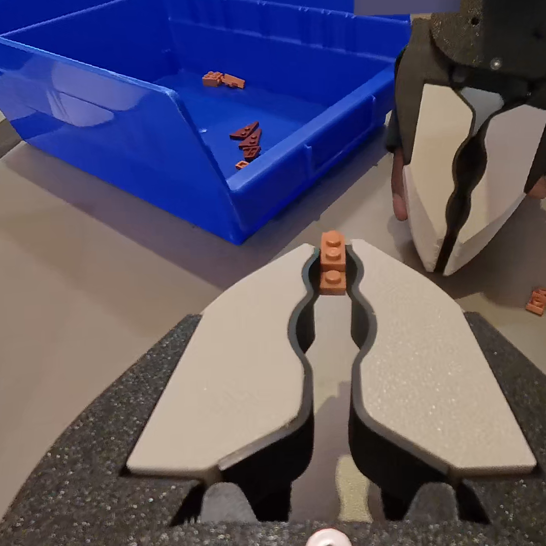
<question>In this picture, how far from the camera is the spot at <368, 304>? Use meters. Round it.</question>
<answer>The z-distance from the camera to the spot at <368, 304> is 0.09 m.</answer>
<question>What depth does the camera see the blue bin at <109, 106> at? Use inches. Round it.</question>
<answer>In this image, the depth of the blue bin at <109, 106> is roughly 9 in.</answer>
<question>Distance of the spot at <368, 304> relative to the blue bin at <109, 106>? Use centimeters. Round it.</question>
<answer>The distance from the blue bin at <109, 106> to the spot at <368, 304> is 20 cm.</answer>
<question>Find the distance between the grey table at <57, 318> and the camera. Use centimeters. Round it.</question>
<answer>In camera coordinates, the grey table at <57, 318> has a depth of 25 cm.</answer>
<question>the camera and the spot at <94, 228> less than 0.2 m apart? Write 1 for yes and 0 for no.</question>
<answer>0</answer>
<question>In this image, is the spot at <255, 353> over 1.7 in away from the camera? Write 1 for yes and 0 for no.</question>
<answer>1</answer>
